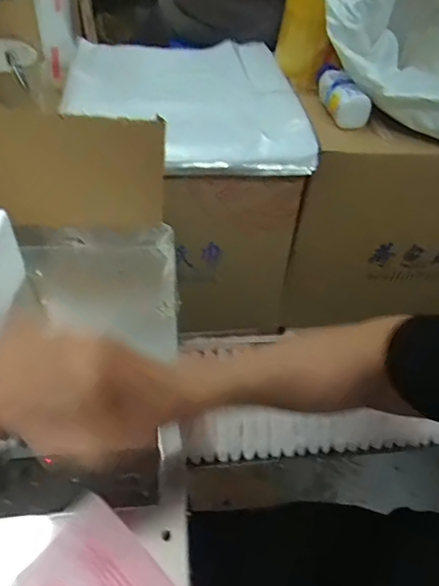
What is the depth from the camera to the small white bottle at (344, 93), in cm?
67.7
